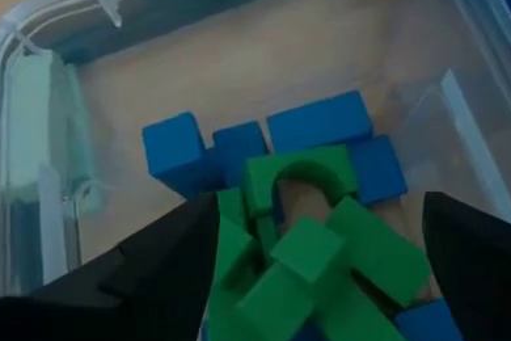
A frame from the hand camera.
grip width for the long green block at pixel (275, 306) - 3 cm.
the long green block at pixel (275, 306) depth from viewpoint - 20 cm.
